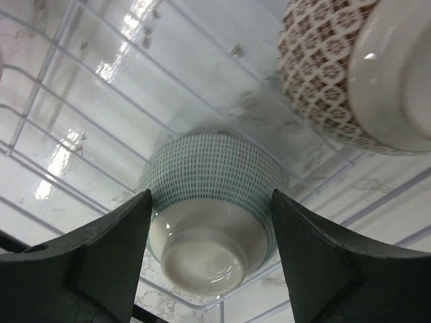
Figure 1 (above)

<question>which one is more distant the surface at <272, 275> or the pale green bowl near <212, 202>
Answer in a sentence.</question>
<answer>The surface at <272, 275> is deeper.</answer>
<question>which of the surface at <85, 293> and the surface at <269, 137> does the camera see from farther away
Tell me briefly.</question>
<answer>Looks like the surface at <269, 137>.</answer>
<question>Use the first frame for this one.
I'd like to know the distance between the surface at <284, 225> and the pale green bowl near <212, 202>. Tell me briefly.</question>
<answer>roughly 4.0 centimetres</answer>
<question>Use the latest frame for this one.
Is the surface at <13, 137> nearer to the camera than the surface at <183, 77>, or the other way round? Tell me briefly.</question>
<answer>The surface at <183, 77>, it seems.</answer>
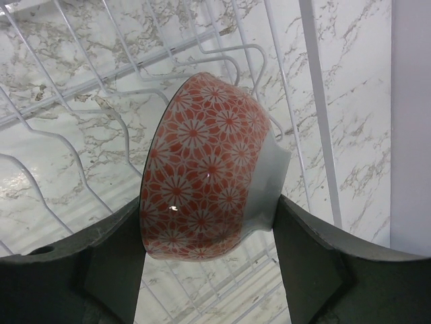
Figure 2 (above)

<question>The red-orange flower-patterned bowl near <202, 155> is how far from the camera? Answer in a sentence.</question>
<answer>Its depth is about 11.3 centimetres.</answer>
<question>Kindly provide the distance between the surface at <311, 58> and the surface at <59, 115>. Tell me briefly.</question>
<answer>Roughly 19.9 centimetres in a straight line.</answer>
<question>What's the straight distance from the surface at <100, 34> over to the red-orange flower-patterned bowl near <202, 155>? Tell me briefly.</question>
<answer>Roughly 16.4 centimetres in a straight line.</answer>
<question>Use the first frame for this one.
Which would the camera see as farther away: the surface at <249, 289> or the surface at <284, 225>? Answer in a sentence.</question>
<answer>It's the surface at <249, 289>.</answer>
